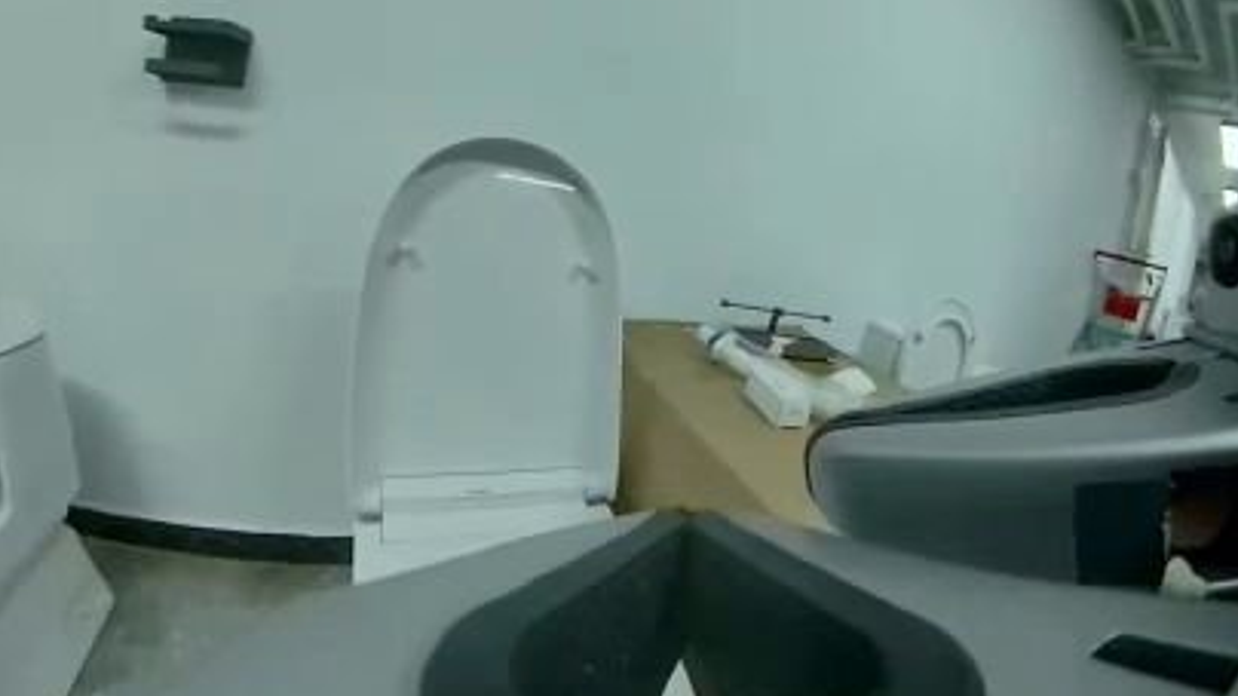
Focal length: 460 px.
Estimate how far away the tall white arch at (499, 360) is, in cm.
65.0
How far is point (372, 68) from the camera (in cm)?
68.5
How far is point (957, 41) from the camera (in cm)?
124.0
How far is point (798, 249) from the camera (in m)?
1.15
